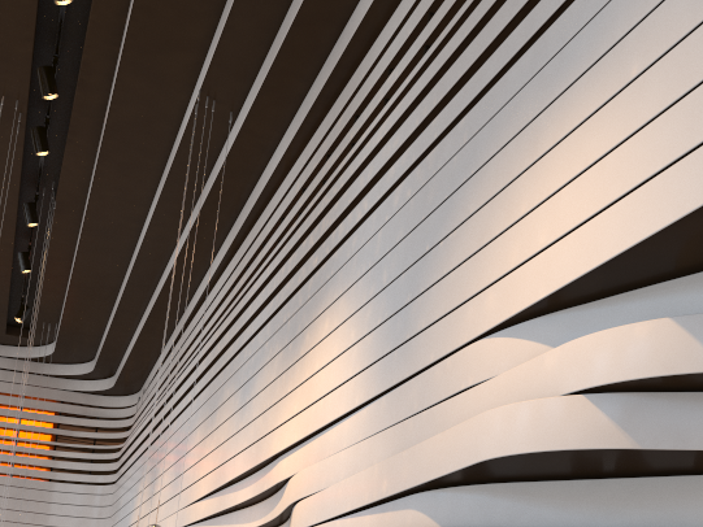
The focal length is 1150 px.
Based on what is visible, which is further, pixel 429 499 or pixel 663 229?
pixel 429 499

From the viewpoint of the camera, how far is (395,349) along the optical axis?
17.1 ft

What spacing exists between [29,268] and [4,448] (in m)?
4.87

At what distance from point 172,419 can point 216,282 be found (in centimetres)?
155

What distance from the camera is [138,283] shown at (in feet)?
42.2

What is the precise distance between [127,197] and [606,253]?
8139 mm

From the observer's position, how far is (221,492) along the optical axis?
339 inches

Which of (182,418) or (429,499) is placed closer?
(429,499)

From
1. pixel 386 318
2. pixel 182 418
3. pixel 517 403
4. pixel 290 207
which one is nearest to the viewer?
pixel 517 403

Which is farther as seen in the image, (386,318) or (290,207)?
(290,207)

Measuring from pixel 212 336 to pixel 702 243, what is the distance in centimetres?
732

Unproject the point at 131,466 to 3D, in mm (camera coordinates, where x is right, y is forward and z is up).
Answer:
(-2866, 14658, -2620)

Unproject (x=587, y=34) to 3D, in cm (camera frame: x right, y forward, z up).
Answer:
(76, 394, 72)

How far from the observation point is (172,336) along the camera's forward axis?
1391 cm

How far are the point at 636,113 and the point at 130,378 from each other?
13712 mm

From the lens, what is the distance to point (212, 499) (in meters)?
8.89

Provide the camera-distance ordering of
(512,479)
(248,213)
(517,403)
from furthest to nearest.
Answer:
(248,213) > (512,479) > (517,403)

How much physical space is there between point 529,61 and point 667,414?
5.24 feet

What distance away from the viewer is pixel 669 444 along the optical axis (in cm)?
327

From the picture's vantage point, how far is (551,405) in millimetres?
3507

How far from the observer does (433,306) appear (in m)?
4.79

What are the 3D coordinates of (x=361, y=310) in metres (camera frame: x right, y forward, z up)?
(0.05, 5.80, -0.24)

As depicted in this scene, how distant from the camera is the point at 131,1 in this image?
314 inches
